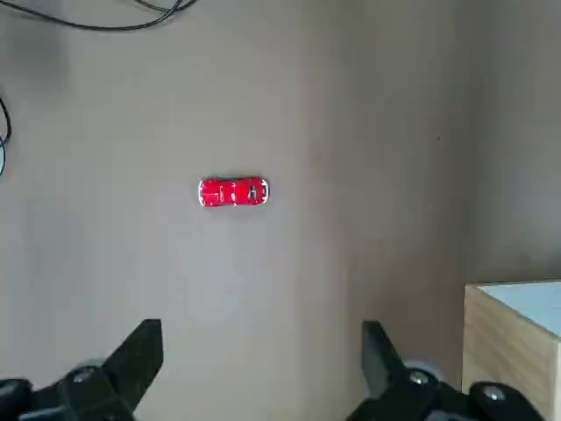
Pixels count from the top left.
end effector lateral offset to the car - 80 millimeters to the left
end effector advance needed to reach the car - 415 millimeters
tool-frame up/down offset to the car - 35 millimeters up
